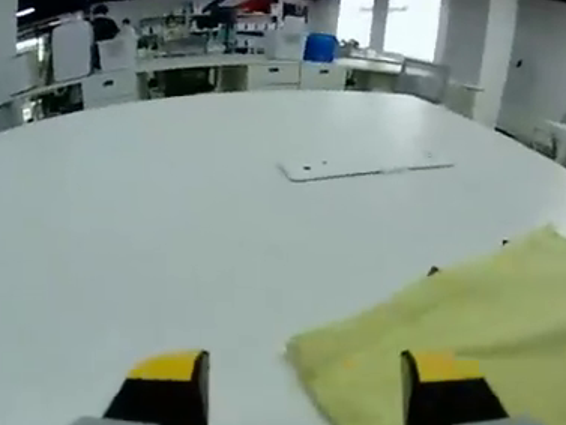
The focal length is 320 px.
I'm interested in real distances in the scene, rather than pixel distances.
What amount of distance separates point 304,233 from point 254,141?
258mm

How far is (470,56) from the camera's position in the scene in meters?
3.12

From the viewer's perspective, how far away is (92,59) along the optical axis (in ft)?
5.69

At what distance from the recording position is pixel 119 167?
1.339 feet

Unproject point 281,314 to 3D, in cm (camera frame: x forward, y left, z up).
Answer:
(20.6, 0.1, -6.8)

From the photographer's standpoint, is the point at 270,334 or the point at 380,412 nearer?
the point at 380,412

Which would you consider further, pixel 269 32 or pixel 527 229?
pixel 269 32

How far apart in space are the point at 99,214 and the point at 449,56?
4.46 m

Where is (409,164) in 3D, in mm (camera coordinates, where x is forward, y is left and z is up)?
(449, -189, 74)

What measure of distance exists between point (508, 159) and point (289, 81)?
1.93m

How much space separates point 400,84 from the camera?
7.930 ft

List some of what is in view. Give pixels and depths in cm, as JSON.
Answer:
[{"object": "yellow garment", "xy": [505, 349], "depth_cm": 16.3}]

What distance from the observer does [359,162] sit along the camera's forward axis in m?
0.44

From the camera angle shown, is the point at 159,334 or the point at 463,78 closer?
the point at 159,334

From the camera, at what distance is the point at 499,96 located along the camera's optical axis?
3.30 m

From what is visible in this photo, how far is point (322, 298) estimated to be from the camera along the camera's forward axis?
0.720ft

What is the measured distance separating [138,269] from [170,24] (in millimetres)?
6157

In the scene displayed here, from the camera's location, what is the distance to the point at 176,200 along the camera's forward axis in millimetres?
333
